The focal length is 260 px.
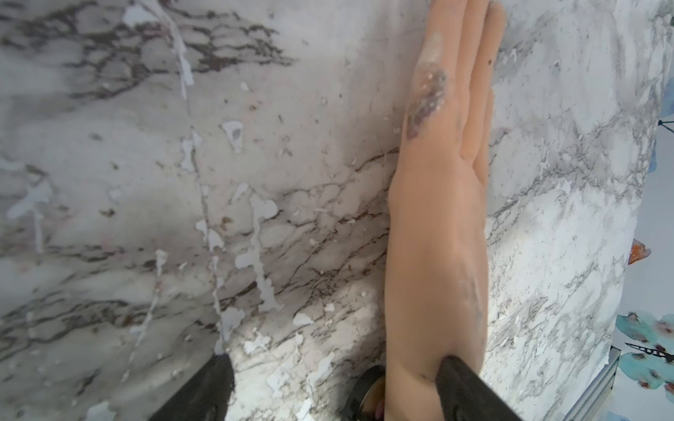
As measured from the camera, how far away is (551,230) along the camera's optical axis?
24.6 cm

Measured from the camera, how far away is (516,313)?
232mm

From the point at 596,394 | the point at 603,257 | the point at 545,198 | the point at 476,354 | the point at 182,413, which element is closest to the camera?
the point at 182,413

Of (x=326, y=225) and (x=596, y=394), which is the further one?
(x=596, y=394)

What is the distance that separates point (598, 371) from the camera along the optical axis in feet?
1.510

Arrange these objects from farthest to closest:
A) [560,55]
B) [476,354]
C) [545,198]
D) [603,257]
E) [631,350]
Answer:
1. [631,350]
2. [603,257]
3. [545,198]
4. [560,55]
5. [476,354]

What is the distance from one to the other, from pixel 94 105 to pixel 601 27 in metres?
0.358

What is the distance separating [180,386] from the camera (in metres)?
0.091

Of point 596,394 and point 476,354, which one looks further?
point 596,394

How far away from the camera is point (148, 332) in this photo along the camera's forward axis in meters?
0.083

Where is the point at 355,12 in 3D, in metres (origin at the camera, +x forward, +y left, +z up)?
(0.106, -0.007, 0.073)

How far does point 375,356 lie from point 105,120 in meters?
0.146

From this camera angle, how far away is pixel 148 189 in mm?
78

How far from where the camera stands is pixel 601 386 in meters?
0.479

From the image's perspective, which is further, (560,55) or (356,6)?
(560,55)

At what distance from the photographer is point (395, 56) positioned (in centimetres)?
12.0

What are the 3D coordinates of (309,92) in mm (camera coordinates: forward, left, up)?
(101, 11, 42)

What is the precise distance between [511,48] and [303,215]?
0.544 feet

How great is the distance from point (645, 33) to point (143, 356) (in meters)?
0.511

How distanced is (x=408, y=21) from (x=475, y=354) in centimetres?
13.3

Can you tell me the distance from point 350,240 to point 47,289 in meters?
0.099

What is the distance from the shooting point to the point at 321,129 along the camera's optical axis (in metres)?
0.106

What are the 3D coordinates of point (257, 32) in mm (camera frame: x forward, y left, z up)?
(88, 26, 55)
